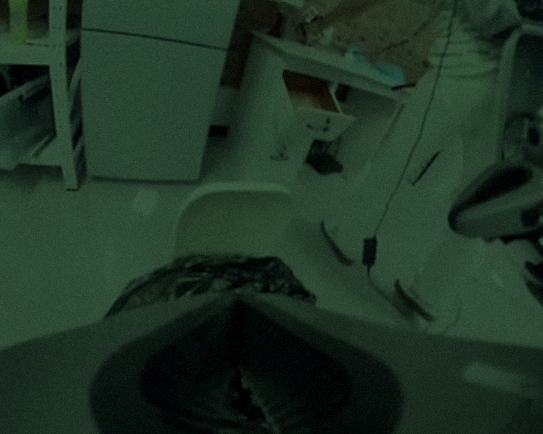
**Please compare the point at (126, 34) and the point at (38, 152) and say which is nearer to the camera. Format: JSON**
{"estimate": "point at (126, 34)"}

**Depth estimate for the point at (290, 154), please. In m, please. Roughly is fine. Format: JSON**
{"estimate_m": 1.39}

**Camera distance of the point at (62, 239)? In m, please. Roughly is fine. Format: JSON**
{"estimate_m": 0.79}

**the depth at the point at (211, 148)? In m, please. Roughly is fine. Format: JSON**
{"estimate_m": 1.54}

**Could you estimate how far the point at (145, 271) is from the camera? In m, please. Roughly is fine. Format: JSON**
{"estimate_m": 0.86}

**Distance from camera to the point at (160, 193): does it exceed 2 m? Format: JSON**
{"estimate": false}

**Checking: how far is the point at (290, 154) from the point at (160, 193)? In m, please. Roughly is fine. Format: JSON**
{"estimate_m": 0.72}

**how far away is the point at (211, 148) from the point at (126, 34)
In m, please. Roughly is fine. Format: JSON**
{"estimate_m": 0.93}

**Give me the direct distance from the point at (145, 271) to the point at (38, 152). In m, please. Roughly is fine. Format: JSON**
{"estimate_m": 0.67}

